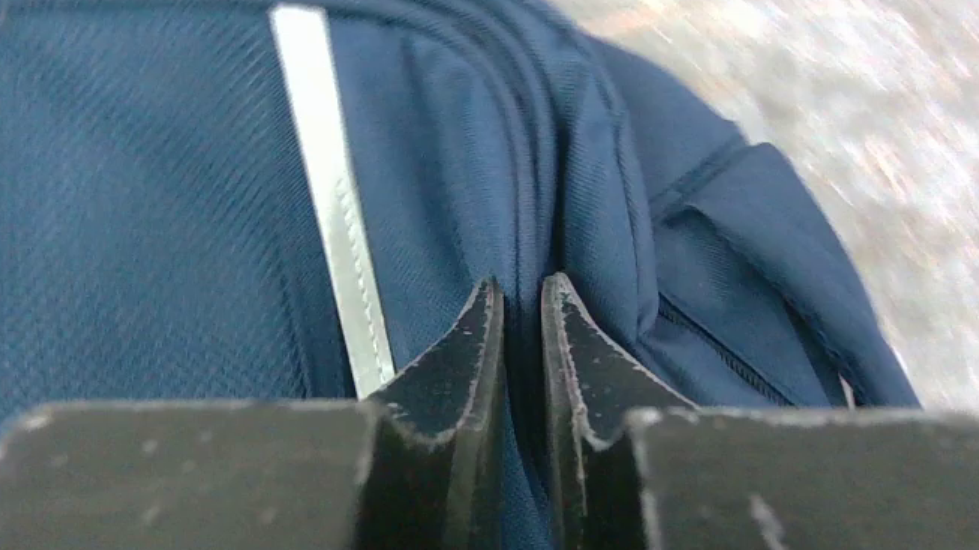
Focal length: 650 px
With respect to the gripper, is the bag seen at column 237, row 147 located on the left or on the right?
Left
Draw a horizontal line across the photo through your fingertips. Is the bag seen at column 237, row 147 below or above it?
Above
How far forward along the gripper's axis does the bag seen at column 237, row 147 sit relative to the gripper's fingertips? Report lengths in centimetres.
3.5 centimetres
